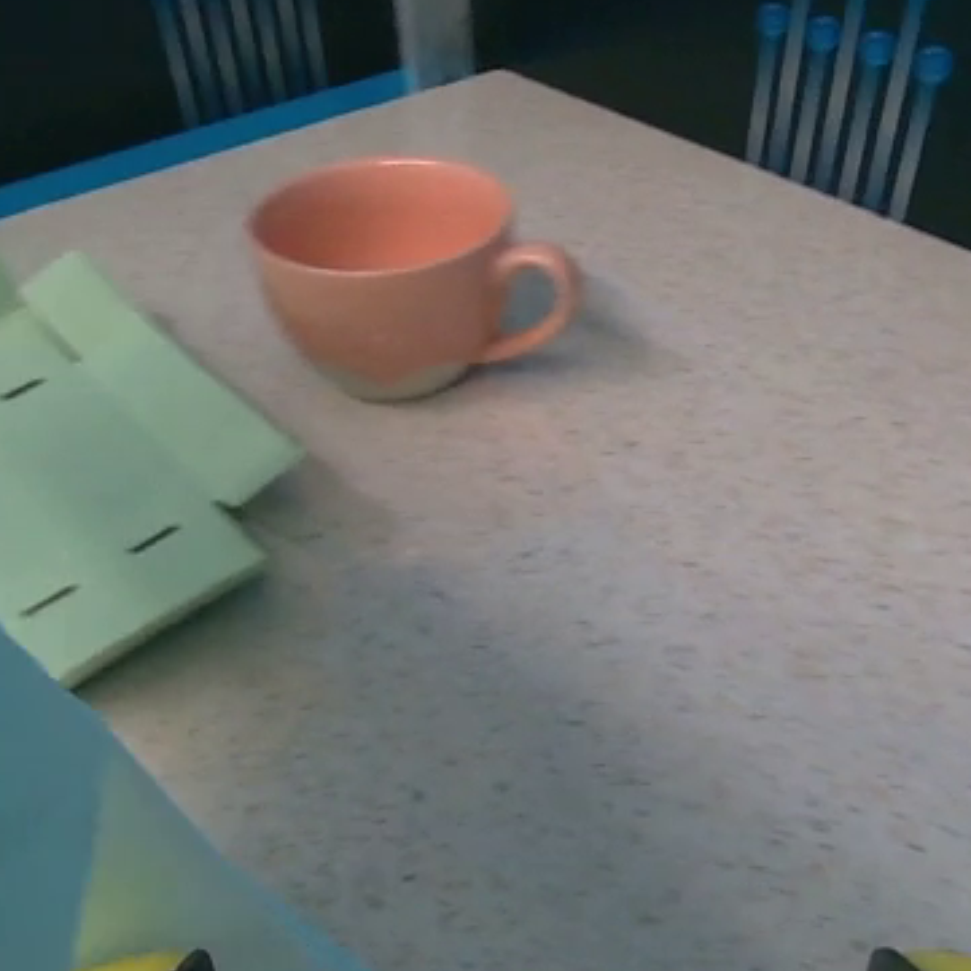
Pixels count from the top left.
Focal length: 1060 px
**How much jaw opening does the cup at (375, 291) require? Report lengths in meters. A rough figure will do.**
0.11 m.

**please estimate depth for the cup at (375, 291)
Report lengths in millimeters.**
422 mm.

